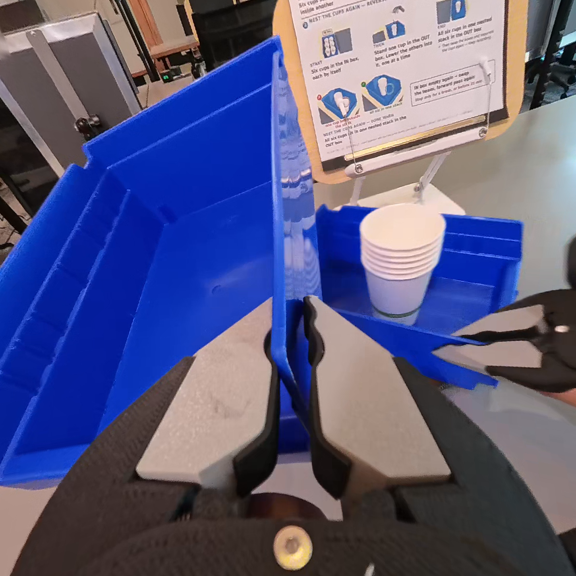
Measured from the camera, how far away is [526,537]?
4.9 cm

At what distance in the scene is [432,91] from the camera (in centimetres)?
48.8

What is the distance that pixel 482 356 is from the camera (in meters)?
0.278

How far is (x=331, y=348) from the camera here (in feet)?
0.315

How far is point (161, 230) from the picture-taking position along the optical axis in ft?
1.236

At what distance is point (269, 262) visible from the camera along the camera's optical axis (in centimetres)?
27.1

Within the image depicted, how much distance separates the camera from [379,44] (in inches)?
18.34

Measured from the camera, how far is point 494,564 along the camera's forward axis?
0.044m

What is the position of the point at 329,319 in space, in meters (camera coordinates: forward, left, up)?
(0.111, -0.014, -0.012)

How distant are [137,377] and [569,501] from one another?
40.0 centimetres

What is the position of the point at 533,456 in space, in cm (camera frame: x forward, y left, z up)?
(29.9, -24.9, -17.3)

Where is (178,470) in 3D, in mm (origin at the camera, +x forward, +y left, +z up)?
(61, 22, -37)

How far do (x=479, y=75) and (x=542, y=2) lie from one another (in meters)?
0.547

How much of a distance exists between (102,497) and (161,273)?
0.953 feet

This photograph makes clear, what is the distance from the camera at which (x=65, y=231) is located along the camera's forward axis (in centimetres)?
27.6
